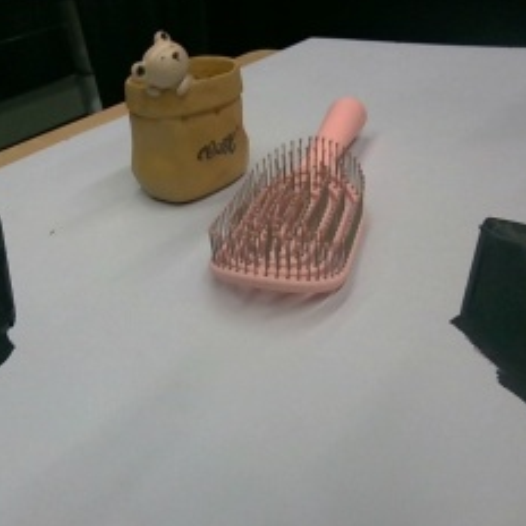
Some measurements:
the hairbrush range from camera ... 26.3 cm
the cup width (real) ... 7.5 cm
